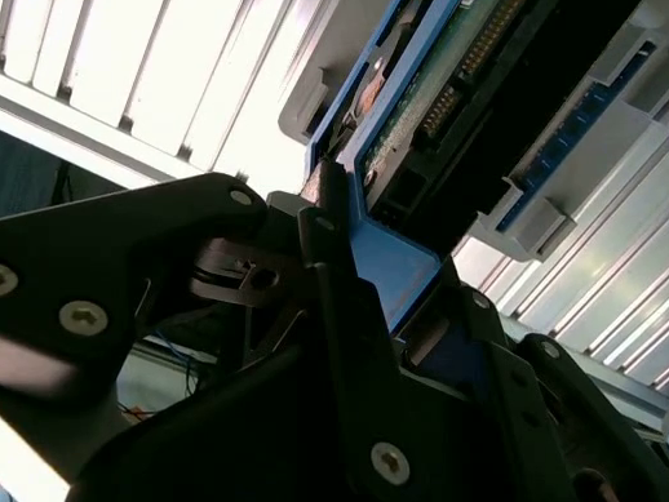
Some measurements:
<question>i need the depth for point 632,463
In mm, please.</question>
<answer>94 mm</answer>
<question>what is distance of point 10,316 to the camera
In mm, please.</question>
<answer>64 mm</answer>
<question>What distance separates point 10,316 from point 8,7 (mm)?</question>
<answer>308 mm</answer>
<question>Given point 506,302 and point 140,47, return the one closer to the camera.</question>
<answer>point 140,47</answer>
